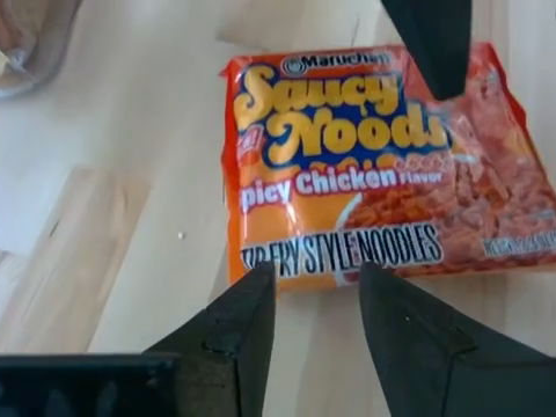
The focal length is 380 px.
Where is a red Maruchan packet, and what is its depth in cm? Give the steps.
Location: (381, 175)
Edge pixels: (225, 176), (537, 155)
Apparent size = sqrt((537 - 225)^2 + (176 - 155)^2) = 313 px
Physical size ≈ 12.6 cm
Distance from the camera = focal length * physical size / apparent size = 380 * 12.6 / 313 = 15.3 cm
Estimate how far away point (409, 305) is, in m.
0.076
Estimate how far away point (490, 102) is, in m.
0.156
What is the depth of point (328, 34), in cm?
21.3
